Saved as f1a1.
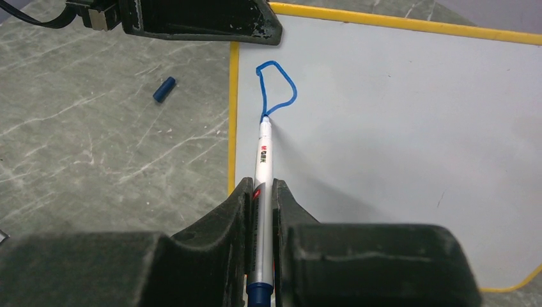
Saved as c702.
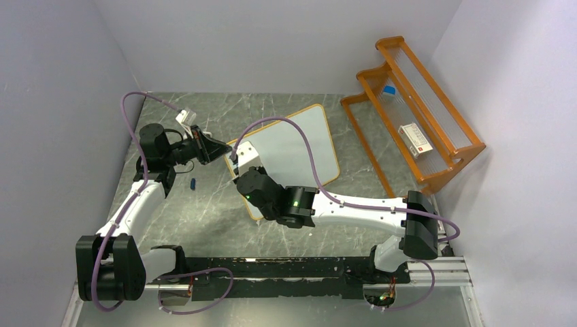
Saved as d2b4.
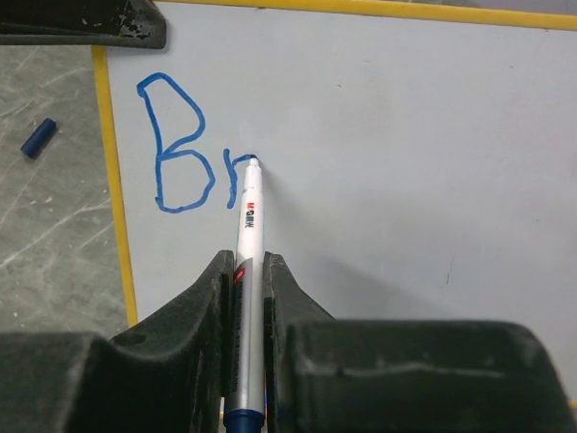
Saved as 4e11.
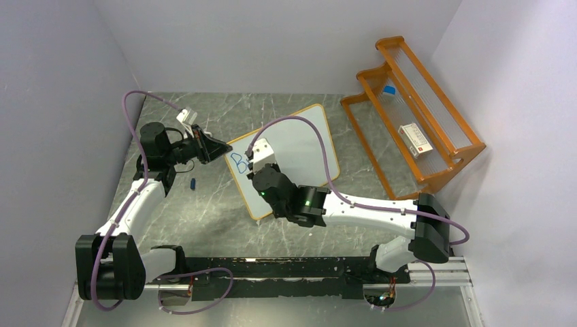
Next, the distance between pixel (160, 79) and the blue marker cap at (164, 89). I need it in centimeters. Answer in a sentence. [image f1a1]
The estimated distance from the blue marker cap at (164, 89) to pixel (160, 79) is 2.4 cm.
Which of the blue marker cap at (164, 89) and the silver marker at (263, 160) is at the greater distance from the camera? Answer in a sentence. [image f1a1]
Checking the blue marker cap at (164, 89) against the silver marker at (263, 160), the farther from the camera turns out to be the blue marker cap.
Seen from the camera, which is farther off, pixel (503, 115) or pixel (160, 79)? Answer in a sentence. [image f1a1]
Depth comparison of pixel (503, 115) and pixel (160, 79): the farther is pixel (160, 79).
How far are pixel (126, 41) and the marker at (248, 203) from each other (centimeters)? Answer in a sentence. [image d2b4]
The real-world distance between pixel (126, 41) and the marker at (248, 203) is approximately 8.4 cm.
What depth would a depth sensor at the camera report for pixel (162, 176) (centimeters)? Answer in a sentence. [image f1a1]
Pixel (162, 176) has a depth from the camera of 36.8 cm.
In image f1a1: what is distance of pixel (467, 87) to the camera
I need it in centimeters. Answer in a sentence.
The distance from the camera to pixel (467, 87) is 19.7 cm.
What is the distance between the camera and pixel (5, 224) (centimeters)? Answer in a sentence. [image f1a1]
The z-distance from the camera to pixel (5, 224) is 33.1 cm.
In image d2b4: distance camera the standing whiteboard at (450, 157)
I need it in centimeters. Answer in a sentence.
Seen from the camera, the standing whiteboard at (450, 157) lies at a depth of 22.0 cm.
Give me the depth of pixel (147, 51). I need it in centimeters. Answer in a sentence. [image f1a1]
The range from the camera to pixel (147, 51) is 42.6 cm.
